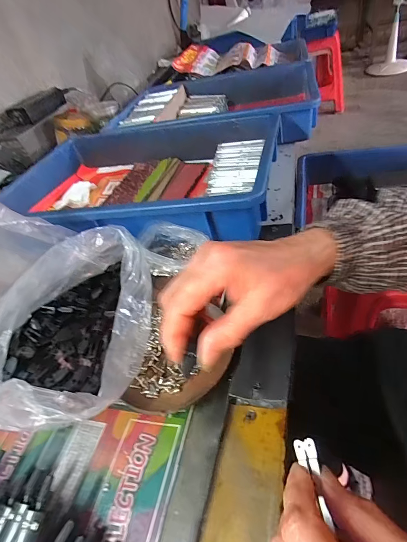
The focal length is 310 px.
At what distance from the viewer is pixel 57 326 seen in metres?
0.359

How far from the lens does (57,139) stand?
69.8cm

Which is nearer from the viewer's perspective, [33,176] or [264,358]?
[264,358]

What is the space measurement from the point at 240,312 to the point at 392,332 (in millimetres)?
332

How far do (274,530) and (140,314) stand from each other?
0.654 ft

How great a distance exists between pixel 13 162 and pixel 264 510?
29.68 inches

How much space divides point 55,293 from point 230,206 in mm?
215

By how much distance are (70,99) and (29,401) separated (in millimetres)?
767

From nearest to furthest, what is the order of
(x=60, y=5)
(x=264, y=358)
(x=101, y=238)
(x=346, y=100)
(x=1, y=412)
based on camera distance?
(x=1, y=412)
(x=264, y=358)
(x=101, y=238)
(x=60, y=5)
(x=346, y=100)

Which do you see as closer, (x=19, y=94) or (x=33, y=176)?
(x=33, y=176)

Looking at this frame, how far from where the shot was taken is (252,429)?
248mm

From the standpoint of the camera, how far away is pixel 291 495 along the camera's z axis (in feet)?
0.524

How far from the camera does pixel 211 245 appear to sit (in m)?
0.204

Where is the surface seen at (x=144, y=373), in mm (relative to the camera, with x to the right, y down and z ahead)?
(-52, 93, 295)

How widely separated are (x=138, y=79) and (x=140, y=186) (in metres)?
0.668

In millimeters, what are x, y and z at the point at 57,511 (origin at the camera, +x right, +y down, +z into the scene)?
(-98, 164, 230)

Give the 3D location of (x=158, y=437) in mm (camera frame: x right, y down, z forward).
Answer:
(-35, 133, 262)

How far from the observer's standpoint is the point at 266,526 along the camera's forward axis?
0.667ft

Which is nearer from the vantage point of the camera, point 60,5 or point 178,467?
point 178,467

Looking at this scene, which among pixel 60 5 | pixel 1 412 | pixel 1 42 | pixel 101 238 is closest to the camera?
pixel 1 412

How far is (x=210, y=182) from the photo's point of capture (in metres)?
0.517

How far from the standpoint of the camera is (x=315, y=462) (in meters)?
0.178

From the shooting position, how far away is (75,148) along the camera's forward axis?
64.7 centimetres
